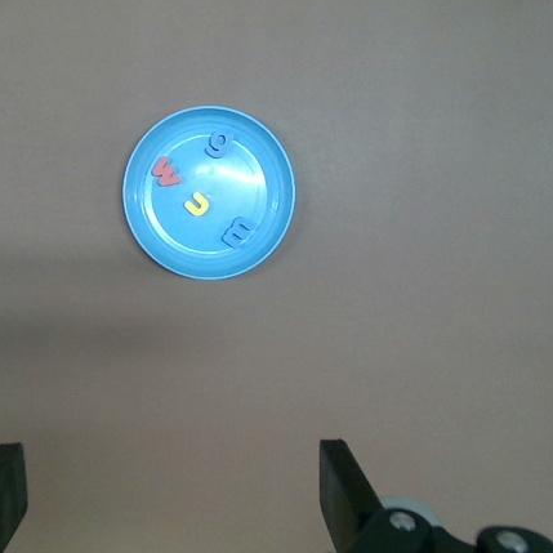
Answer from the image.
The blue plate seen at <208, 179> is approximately 20 cm in width.
